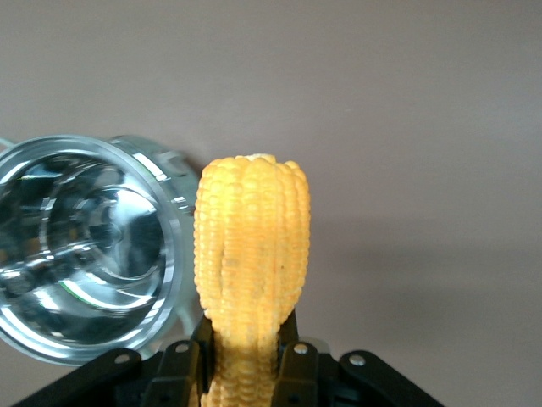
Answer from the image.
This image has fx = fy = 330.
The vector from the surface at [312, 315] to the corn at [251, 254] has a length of 14.1in.
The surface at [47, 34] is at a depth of 17.6in.
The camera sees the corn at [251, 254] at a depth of 4.9in.
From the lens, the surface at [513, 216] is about 16.3in away.
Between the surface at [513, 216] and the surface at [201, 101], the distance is 17.0in.
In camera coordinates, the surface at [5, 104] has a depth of 18.1in.
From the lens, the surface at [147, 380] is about 4.2in away.
